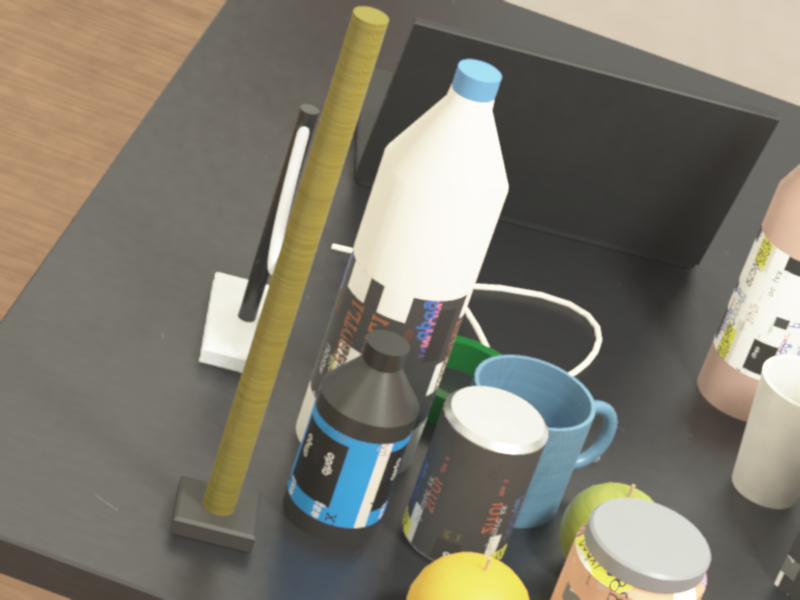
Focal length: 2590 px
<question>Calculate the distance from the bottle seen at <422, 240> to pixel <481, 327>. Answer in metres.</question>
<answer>Around 0.33 m.</answer>
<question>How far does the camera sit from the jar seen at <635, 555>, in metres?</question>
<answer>1.65 m or so.</answer>
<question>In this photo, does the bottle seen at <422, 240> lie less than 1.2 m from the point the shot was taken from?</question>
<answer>no</answer>
